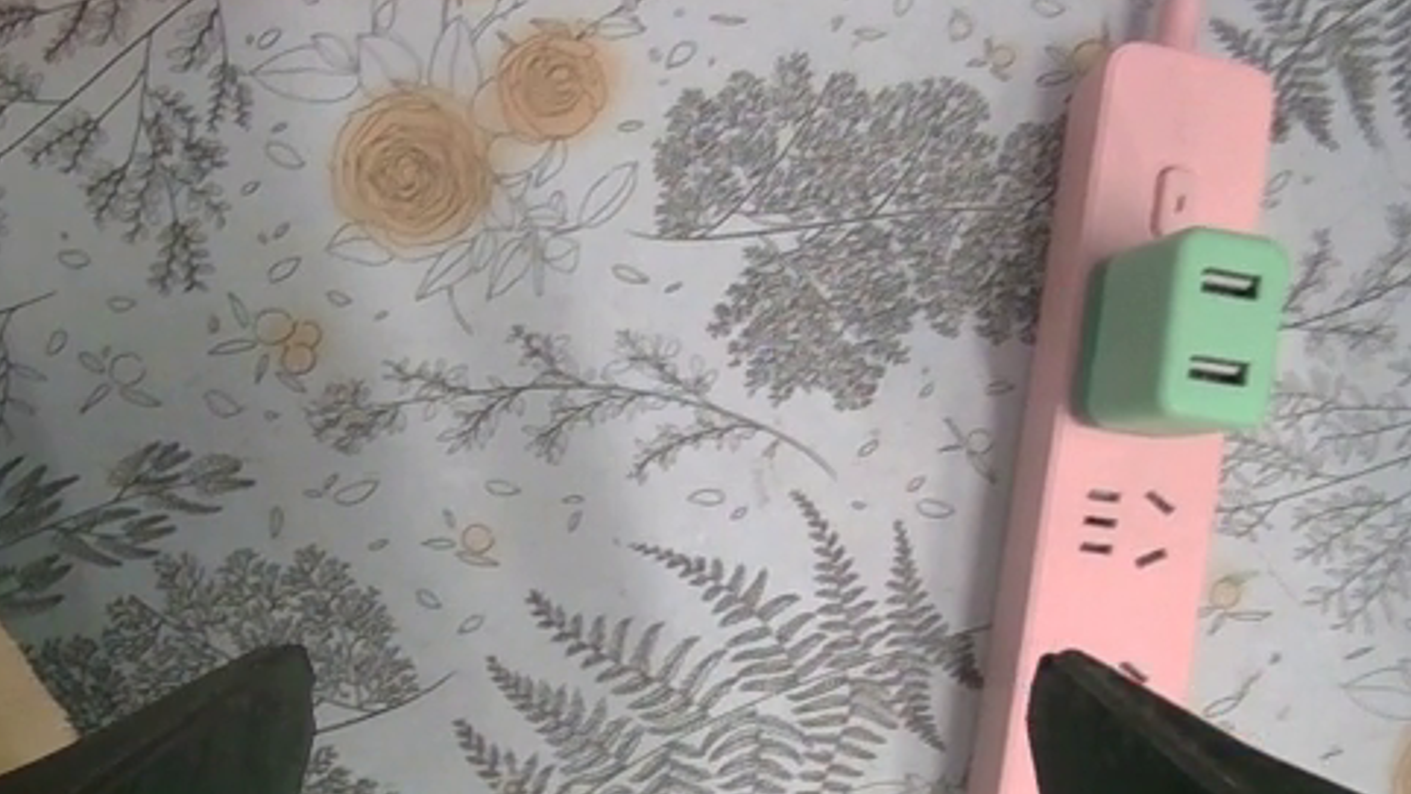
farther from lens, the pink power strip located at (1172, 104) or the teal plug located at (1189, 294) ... the pink power strip
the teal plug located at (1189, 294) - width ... 4.1 centimetres
